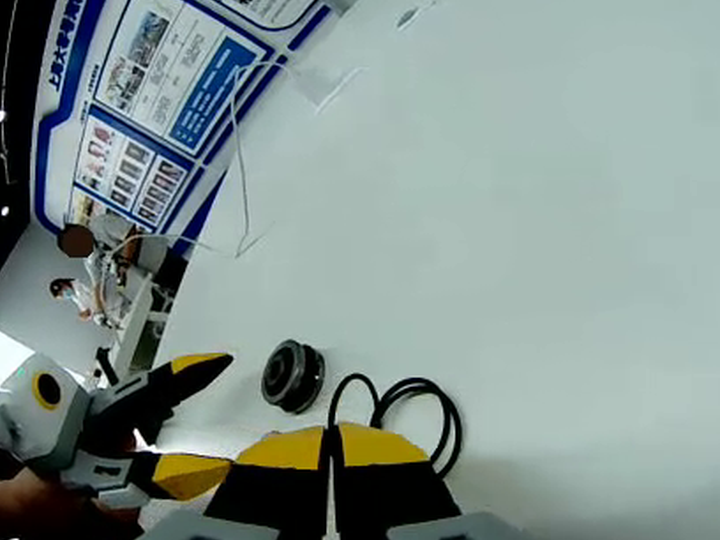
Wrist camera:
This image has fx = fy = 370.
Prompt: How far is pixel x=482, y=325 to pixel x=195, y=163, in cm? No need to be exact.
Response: around 303 cm

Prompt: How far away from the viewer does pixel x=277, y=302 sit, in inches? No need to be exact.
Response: around 12 in

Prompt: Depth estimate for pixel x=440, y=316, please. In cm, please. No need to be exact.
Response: around 16 cm

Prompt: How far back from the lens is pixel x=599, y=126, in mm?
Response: around 132 mm

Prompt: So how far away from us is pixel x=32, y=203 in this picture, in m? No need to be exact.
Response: around 3.07 m

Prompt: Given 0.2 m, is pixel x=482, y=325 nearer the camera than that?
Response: yes

